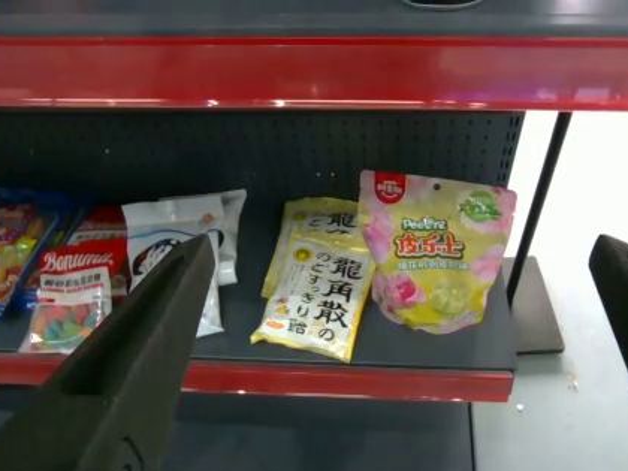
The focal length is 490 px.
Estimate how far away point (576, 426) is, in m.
1.055
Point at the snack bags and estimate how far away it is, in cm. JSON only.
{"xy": [326, 284], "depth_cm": 66.6}
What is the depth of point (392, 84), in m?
0.286
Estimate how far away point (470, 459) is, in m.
0.935
